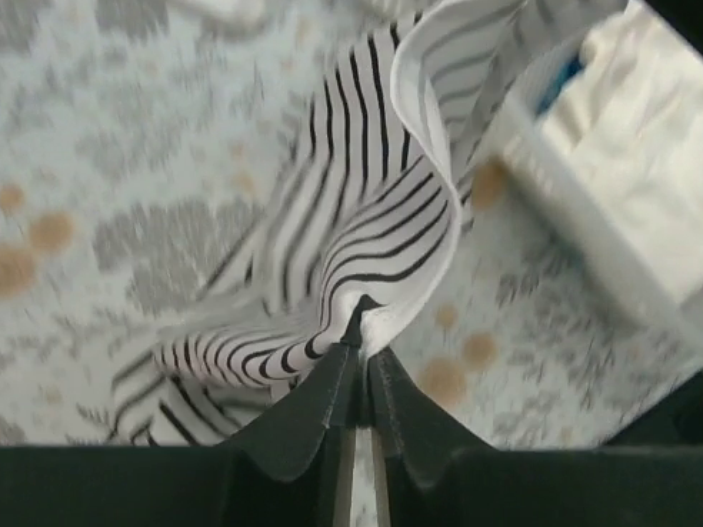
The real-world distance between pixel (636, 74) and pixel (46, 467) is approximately 50.7 cm.
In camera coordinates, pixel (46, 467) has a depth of 3.3 cm.
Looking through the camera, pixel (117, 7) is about 46.3 cm away.
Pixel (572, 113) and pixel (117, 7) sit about 37.5 cm from each other.
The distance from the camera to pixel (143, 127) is 44.1 cm.
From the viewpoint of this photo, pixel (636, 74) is 44.5 cm away.
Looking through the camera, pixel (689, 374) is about 47.0 cm away.
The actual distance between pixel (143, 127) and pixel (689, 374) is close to 49.7 cm.
